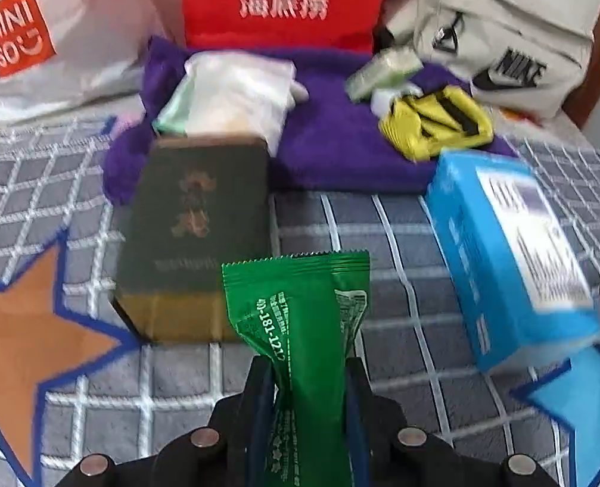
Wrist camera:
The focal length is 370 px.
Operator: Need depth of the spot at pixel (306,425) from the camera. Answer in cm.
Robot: I'd say 10.0cm.
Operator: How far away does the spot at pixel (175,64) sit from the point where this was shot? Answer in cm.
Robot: I'd say 35.1cm.
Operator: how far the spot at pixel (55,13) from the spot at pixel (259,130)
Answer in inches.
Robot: Straight line: 9.3in.
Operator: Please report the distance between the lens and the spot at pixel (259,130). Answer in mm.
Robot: That's 294mm.
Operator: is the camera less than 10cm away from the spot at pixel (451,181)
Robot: No
